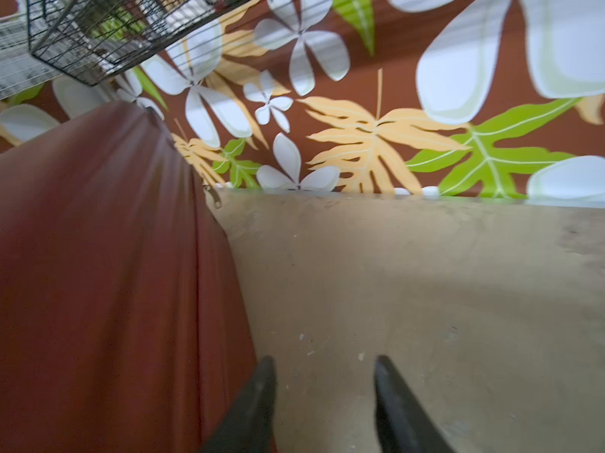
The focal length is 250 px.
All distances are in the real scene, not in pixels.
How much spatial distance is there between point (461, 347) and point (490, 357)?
0.022m

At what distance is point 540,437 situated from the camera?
0.163 metres

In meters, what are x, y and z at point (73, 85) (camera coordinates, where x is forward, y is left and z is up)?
(0.641, 0.536, 0.309)

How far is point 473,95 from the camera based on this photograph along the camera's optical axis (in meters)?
0.281

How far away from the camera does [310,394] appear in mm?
242

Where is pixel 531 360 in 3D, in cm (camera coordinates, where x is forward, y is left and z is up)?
(19.2, -18.5, -10.1)

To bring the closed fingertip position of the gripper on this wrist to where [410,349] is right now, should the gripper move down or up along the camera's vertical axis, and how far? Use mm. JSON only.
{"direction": "down", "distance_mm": 58}

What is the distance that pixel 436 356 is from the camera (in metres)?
0.221

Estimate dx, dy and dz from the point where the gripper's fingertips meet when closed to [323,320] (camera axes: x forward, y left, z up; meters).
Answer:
(0.197, -0.017, -0.050)

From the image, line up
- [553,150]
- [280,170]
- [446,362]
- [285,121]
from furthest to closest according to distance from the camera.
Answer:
[280,170] → [285,121] → [553,150] → [446,362]

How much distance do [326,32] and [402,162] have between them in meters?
0.198

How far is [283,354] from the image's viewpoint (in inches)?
11.06

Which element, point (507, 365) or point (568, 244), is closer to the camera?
point (507, 365)

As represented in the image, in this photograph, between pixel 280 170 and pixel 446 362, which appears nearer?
pixel 446 362

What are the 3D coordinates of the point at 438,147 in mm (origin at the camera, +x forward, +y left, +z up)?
(340, -190, 103)

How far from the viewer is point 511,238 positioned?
0.269 meters

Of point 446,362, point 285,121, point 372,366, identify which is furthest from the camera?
point 285,121

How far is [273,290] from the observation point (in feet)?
1.158

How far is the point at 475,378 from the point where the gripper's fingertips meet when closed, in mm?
183

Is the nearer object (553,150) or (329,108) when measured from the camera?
(553,150)

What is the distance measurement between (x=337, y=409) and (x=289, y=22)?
0.425 metres

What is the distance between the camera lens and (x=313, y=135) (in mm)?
443

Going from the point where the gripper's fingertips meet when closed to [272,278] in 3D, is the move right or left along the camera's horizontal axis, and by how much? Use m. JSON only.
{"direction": "left", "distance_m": 0.050}

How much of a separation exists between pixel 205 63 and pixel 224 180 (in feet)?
0.922

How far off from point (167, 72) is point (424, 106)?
0.500 m

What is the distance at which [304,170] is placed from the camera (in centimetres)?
51.3

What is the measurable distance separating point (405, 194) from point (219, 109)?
0.395 m
